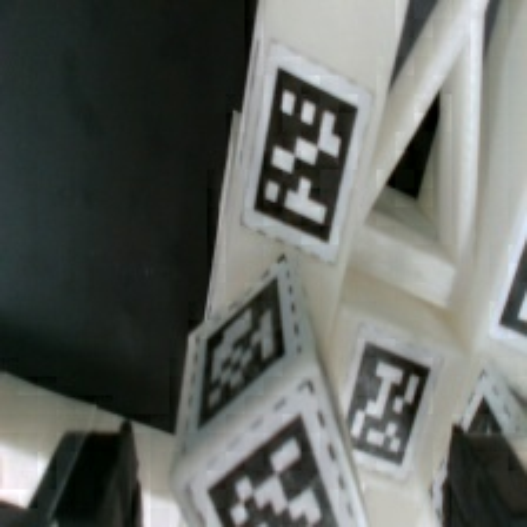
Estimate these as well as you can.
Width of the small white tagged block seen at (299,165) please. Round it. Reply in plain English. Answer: The real-world width of the small white tagged block seen at (299,165) is close to 3 centimetres.
